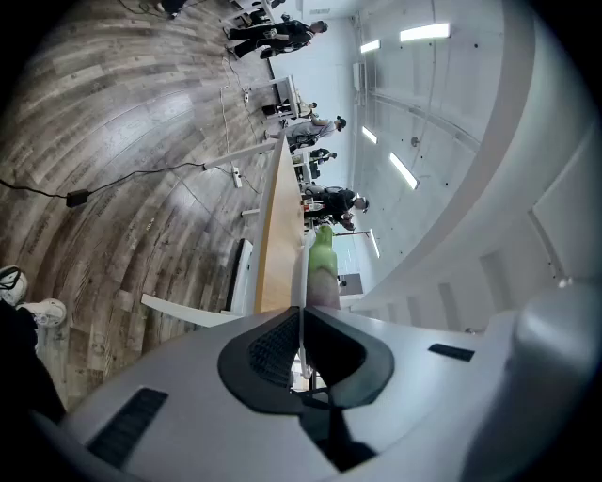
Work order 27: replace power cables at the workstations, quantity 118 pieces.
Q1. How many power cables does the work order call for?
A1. 118 pieces

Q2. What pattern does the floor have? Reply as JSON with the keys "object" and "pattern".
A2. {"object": "floor", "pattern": "wood planks"}

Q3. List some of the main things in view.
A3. People, tables, ceiling lights, a cable, a green object, a gripper

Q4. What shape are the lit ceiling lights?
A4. Long, thin rectangles

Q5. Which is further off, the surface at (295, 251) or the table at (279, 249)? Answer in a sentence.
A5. I think the surface at (295, 251).

